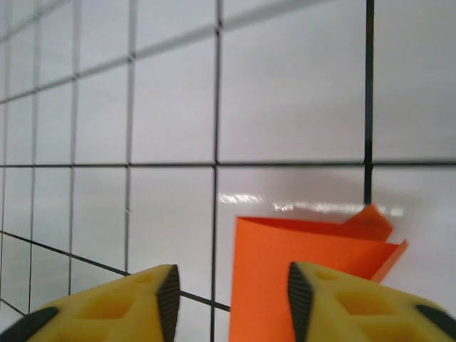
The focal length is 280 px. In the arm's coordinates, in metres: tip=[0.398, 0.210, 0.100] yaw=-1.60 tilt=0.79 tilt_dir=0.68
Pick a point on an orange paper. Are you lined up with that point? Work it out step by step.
Orange paper: at (352, 247)
Going straight down, the gripper lands at: (309, 246)
Error right in the picture ≈ 0.022 m
Error up in the picture ≈ 0.001 m
Picture right, in the arm's axes = (cos(yaw), sin(yaw)) = (cos(-1.60), sin(-1.60)) = (-0.029, -1.000)
Picture up, in the arm's axes = (-sin(yaw), cos(yaw)) = (1.000, -0.029)
Move = error right × picture right + error up × picture up = 0.022 × (-0.029, -1.000) + 0.001 × (1.000, -0.029) = (0.000, -0.022) m
Target = tip + move = (0.398, 0.210) + (0.000, -0.022) = (0.398, 0.188) m
Length of the move = √(0.000² + (-0.022)²) = 0.022 m
Lined up (within 0.02 m)? 0.022 ≥ 0.02, so no
